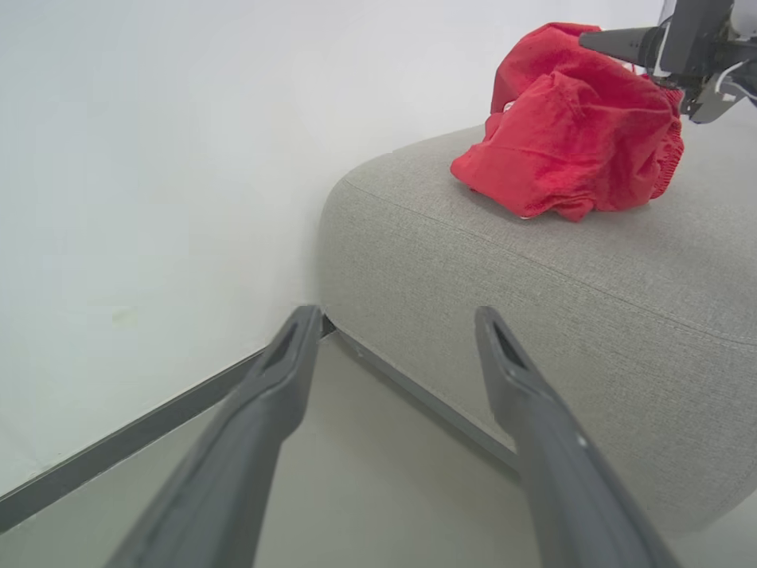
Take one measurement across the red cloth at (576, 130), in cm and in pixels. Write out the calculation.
Physical size ≈ 21.0 cm
Edge pixels: (493, 90), (672, 176)
Size in pixels = √((672 - 493)² + (176 - 90)²) = 199 px
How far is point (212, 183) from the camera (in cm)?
47.1
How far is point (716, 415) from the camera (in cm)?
30.2
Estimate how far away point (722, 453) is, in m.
0.31
